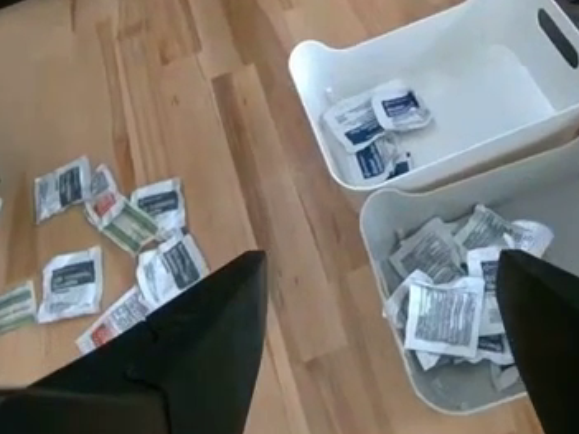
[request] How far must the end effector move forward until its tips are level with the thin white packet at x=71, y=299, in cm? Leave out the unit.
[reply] 26.4
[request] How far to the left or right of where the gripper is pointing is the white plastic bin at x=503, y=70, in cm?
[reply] 12.8 to the right
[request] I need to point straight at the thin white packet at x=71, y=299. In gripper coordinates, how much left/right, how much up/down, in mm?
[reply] 223 to the left, 183 down
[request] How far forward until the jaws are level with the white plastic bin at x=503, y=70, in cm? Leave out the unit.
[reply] 35.9
